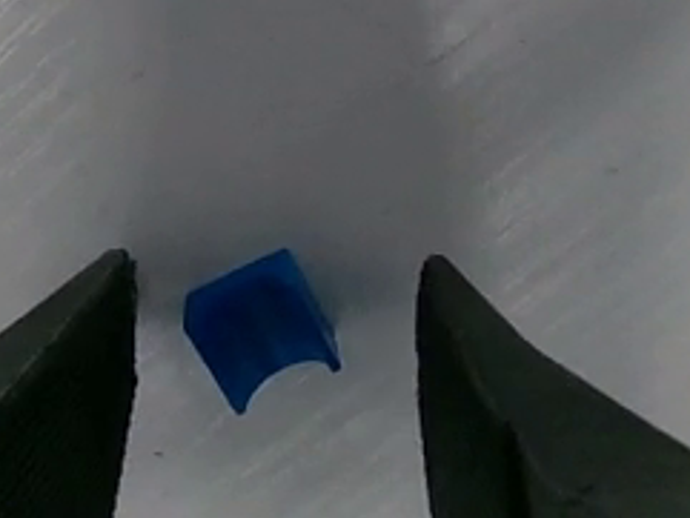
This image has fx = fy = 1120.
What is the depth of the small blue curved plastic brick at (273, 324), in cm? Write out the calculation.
Real size: about 1.8 cm
Opposite edges: (202, 357), (322, 303)
Apparent size = sqrt((322 - 202)^2 + (357 - 303)^2) = 132 px
Depth = focal length * real size / apparent size = 1120 * 1.8 / 132 = 15.3 cm
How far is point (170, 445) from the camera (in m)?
0.161
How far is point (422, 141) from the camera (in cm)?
14.7
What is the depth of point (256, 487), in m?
0.165
